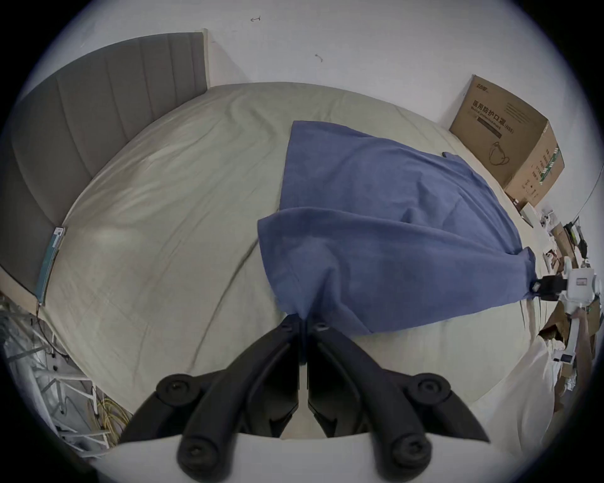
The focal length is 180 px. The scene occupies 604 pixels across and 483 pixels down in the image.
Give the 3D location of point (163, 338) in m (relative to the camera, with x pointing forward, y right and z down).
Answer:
(0.106, -0.117, 0.081)

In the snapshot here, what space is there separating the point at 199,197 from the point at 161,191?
73 millimetres

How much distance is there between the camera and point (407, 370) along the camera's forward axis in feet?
0.375

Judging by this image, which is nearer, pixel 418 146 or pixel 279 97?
pixel 418 146

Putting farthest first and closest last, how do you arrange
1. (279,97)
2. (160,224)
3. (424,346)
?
(279,97)
(160,224)
(424,346)

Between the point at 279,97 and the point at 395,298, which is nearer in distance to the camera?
the point at 395,298

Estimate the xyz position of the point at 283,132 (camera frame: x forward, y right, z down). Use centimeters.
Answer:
(29.7, -3.5, -20.8)

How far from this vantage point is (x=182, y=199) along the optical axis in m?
0.189

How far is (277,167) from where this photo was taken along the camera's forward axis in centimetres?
23.4

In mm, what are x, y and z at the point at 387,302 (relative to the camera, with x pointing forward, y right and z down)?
(145, 77, 54)

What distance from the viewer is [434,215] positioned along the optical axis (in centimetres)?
22.1

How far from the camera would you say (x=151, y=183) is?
0.663ft

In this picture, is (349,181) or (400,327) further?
(349,181)

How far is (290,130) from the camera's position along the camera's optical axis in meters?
0.307

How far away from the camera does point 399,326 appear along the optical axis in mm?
134

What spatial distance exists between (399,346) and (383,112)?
761 millimetres

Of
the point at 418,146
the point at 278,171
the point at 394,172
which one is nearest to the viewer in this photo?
the point at 278,171

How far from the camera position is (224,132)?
28.8cm

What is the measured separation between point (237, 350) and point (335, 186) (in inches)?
8.43

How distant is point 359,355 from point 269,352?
1.53 inches

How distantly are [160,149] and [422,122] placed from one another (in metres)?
1.022

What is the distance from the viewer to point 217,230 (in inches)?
6.69

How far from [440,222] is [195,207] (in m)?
0.332
